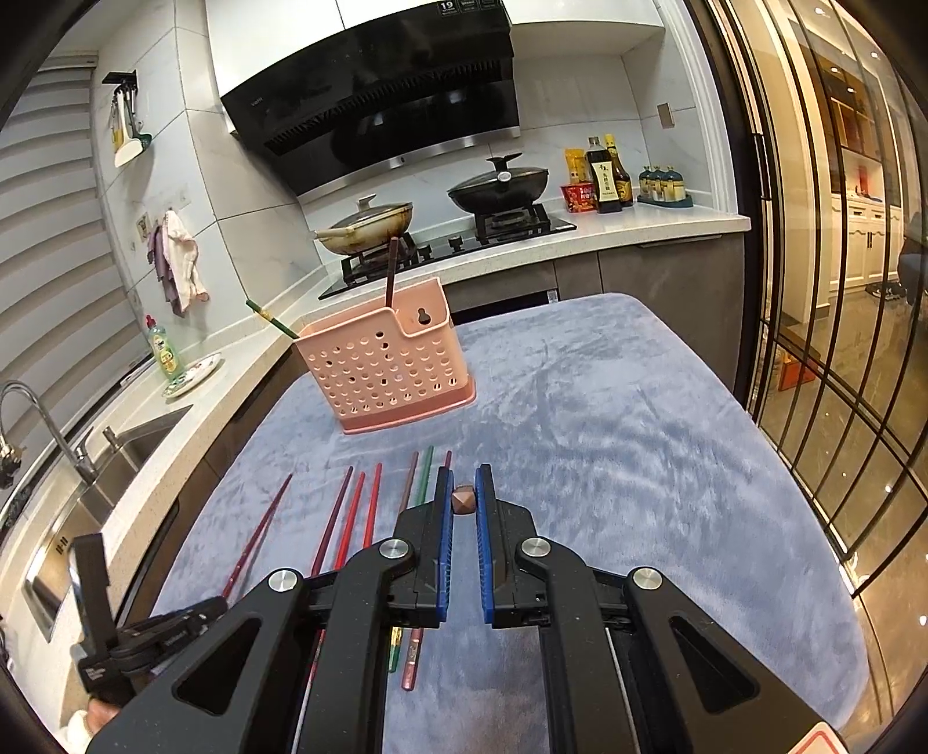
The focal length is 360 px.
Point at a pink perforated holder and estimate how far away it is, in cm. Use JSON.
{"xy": [384, 368], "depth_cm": 39.9}
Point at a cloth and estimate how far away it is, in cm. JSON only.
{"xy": [601, 425], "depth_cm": 32.8}
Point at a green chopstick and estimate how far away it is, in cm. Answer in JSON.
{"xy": [262, 312], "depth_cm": 35.9}
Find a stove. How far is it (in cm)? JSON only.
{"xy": [500, 228], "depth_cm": 100.7}
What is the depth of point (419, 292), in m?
0.41
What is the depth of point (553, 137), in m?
1.10
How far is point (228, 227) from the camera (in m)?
0.77
